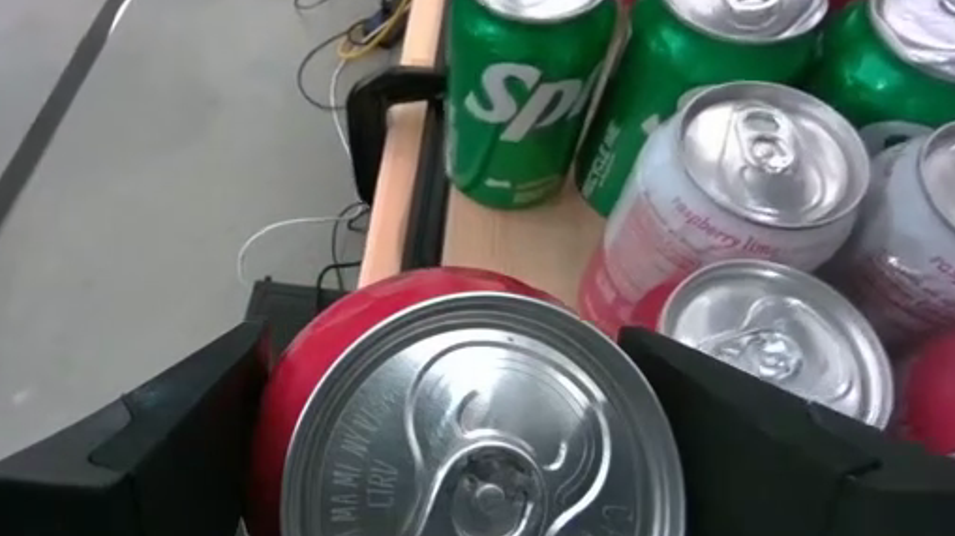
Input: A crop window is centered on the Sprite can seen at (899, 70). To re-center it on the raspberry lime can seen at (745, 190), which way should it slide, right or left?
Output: left
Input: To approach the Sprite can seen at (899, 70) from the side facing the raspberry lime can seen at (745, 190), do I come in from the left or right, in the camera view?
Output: left
